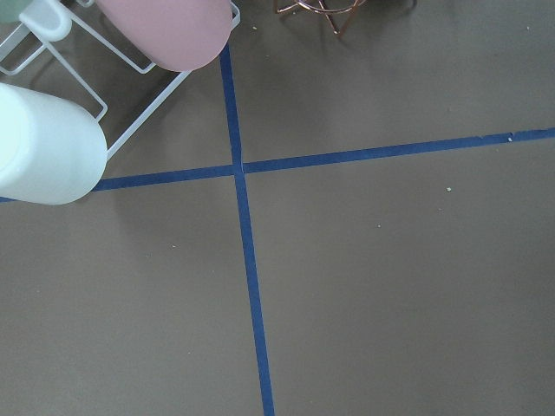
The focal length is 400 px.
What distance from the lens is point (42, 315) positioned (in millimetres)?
357

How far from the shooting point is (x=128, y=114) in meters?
0.357

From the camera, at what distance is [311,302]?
0.373m

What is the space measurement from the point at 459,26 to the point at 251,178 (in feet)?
0.796

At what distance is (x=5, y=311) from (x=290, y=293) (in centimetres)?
25.4

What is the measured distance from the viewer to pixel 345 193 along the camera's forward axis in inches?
14.71

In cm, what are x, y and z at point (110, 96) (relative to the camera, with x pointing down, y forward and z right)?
(-10.1, 35.6, -14.8)

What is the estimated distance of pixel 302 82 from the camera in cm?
36.8

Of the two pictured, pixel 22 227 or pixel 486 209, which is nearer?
pixel 22 227

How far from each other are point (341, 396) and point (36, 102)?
34.0 cm

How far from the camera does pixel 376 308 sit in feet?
1.240

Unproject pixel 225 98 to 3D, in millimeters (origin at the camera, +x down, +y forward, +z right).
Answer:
(-101, 365, -47)

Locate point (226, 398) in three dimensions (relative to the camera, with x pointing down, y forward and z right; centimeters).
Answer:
(17.3, 37.0, -4.7)

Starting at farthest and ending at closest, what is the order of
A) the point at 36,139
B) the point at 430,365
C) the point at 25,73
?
the point at 430,365, the point at 25,73, the point at 36,139

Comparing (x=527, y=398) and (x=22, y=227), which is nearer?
(x=22, y=227)

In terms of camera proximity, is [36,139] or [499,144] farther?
[499,144]

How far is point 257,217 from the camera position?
368 millimetres

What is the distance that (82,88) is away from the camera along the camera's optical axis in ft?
1.161

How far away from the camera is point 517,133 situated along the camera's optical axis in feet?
1.259

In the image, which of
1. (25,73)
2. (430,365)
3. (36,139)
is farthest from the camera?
(430,365)

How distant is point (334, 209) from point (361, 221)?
0.028 metres

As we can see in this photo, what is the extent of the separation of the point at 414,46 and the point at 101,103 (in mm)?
289

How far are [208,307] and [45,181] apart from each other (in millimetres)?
186
